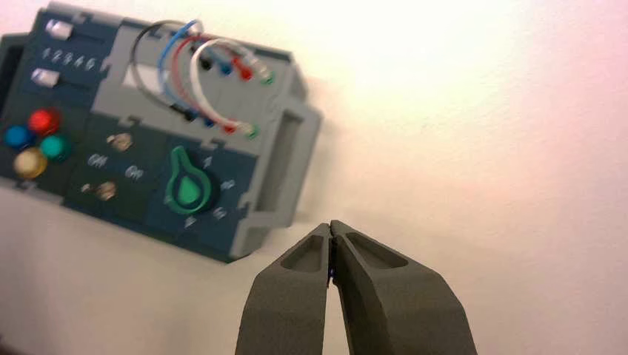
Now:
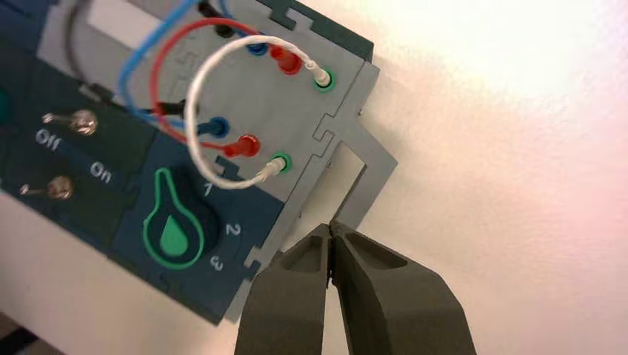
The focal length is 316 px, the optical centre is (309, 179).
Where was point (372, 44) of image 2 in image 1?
[290, 52]
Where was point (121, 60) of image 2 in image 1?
[145, 101]
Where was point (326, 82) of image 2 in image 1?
[269, 78]
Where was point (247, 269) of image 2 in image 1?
[240, 211]
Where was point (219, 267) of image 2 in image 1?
[223, 214]
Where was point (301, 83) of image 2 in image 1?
[255, 83]
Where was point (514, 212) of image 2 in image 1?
[426, 151]
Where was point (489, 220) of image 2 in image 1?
[412, 161]
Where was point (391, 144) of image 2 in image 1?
[330, 128]
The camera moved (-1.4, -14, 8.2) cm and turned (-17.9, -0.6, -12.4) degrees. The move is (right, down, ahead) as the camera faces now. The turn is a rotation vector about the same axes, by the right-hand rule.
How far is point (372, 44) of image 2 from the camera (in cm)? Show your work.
Match in image 1: (290, 52)
Lens distortion: small
With the camera's turn undone = (290, 52) rotated by (17.9, 0.6, 12.4) degrees = (335, -84)
Shift in y = -84 − 44 = -128 px
Pixels from centre = -84 − 179 = -263 px
Depth = (focal length × move down − pixels from centre × move ahead) / shift = (316 × (-14) − (-263) × 8.2) / (-128) = (-4424 − (-2156.6)) / (-128) = -2267.4 / (-128) = 17.7 cm
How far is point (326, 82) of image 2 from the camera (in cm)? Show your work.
Match in image 1: (269, 78)
Lens distortion: small
With the camera's turn undone = (269, 78) rotated by (17.9, 0.6, 12.4) degrees = (304, -54)
Shift in y = -54 − 82 = -136 px
Pixels from centre = -54 − 179 = -233 px
Depth = (focal length × move down − pixels from centre × move ahead) / shift = (316 × (-14) − (-233) × 8.2) / (-136) = (-4424 − (-1910.6)) / (-136) = -2513.4 / (-136) = 18.5 cm
